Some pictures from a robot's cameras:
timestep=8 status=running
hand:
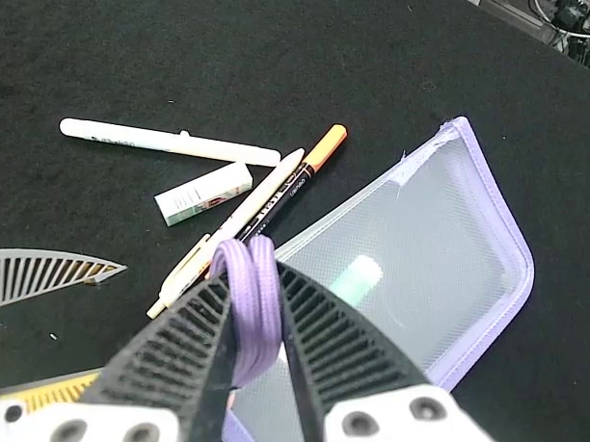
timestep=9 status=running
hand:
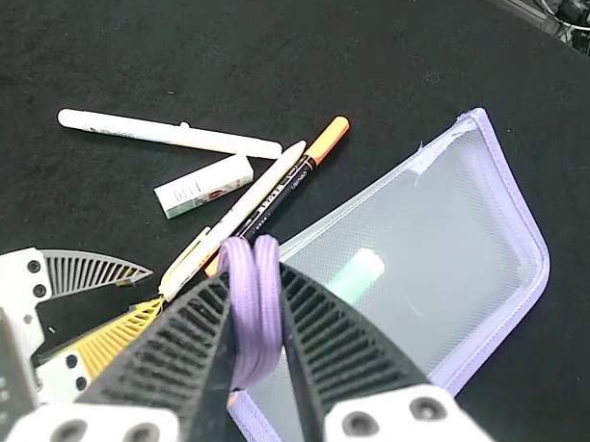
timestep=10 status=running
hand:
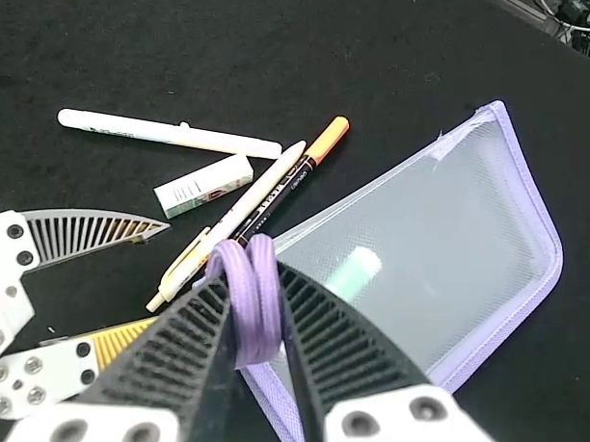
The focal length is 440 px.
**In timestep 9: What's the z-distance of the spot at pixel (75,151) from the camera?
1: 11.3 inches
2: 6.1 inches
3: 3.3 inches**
1

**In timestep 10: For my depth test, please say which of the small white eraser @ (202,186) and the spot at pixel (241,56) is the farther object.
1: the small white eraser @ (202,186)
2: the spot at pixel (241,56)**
2

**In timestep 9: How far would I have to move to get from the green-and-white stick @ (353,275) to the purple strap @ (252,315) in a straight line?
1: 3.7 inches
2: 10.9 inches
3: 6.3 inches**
3

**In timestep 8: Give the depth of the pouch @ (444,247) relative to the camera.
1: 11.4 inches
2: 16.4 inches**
1

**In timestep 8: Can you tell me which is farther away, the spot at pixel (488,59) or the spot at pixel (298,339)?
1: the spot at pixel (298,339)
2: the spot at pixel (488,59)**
2

